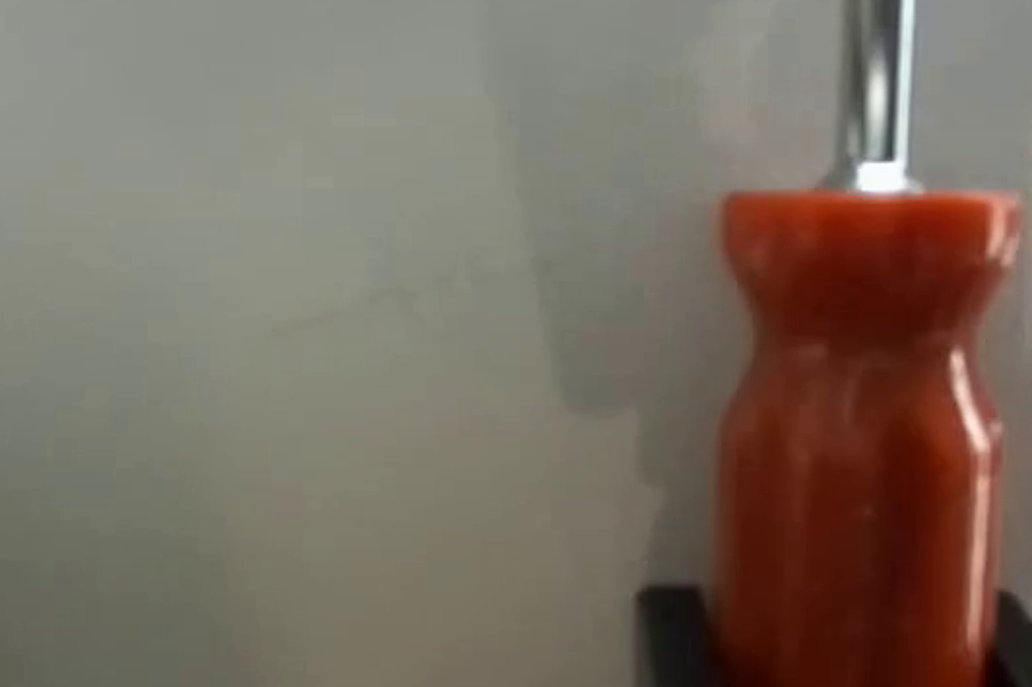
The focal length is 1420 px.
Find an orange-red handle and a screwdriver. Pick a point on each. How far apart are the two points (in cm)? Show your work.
Orange-red handle: at (858, 534), depth: about 14.0 cm
Screwdriver: at (871, 369), depth: about 13.9 cm
Gap in the image plane: about 1.6 cm
Depth gap = 14.0 - 13.9 = 0.1 cm
Total distance = sqrt(gap in the image plane^2 + depth gap^2) = sqrt(1.6^2 + 0.1^2) = 1.6 cm
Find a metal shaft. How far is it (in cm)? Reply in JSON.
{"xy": [879, 2], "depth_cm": 14.7}
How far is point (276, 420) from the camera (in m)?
0.160
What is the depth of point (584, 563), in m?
0.171
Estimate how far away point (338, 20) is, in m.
0.148
